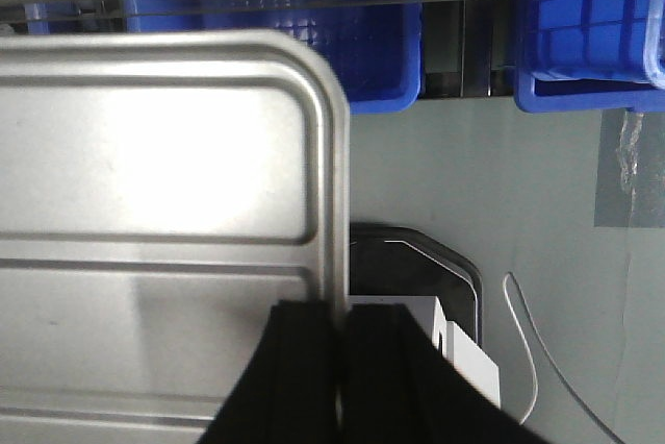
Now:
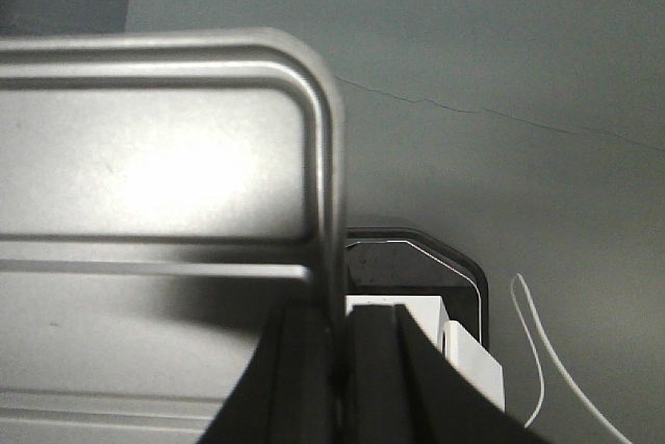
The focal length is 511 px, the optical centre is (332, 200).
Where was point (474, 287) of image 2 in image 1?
[470, 287]
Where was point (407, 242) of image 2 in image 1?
[404, 242]
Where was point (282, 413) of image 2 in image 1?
on the gripper
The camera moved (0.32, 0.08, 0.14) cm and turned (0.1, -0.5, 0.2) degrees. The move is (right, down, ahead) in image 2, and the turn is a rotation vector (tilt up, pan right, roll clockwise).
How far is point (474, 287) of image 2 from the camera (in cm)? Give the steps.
In image 1: (470, 287)
Lens distortion: small
With the camera's turn undone = (470, 287) rotated by (-0.1, 0.5, -0.2) degrees = (475, 288)
Parallax in x = 475 - 474 = 1 px, too small to triangulate
Depth by eye ≈ 85.2 cm
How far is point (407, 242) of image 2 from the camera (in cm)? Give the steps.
In image 1: (404, 242)
Lens distortion: small
With the camera's turn undone = (404, 242) rotated by (-0.1, 0.5, -0.2) degrees = (409, 243)
Parallax in x = 409 - 407 = 2 px, too small to triangulate
Depth by eye ≈ 87.6 cm
